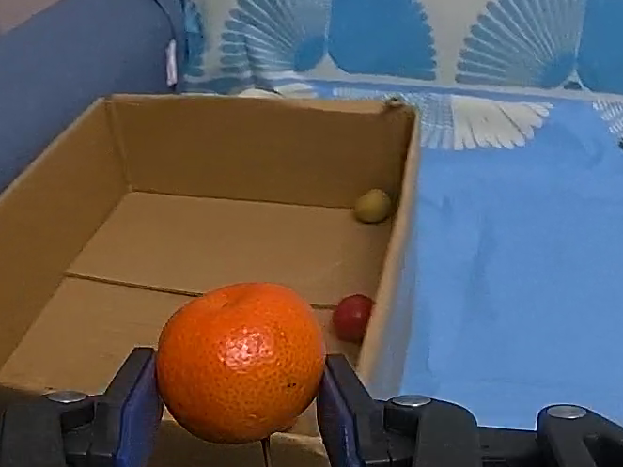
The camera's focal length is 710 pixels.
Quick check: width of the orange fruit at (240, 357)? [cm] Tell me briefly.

Side to side, the width of the orange fruit at (240, 357) is about 3.2 centimeters.

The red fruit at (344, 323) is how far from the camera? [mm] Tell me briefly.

The red fruit at (344, 323) is at a depth of 470 millimeters.

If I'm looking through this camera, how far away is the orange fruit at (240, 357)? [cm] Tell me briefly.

The depth of the orange fruit at (240, 357) is 12.4 centimeters.

